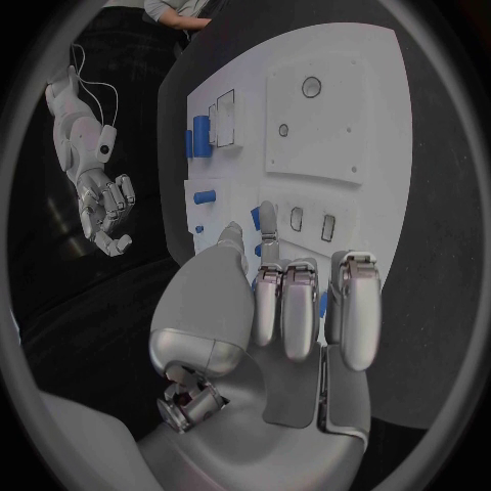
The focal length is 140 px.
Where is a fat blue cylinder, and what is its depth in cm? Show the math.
Pixel: (199, 123)
Edge pixels: (202, 116), (202, 157)
Size in pixels = 157 - 116 = 41 px
Actual size ~ 6.1 cm
Distance = focal length * actual size / size in pixels = 140 * 6.1 / 41 = 20.8 cm
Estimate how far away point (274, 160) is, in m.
0.155
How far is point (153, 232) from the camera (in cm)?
94.7
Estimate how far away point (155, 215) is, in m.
0.928
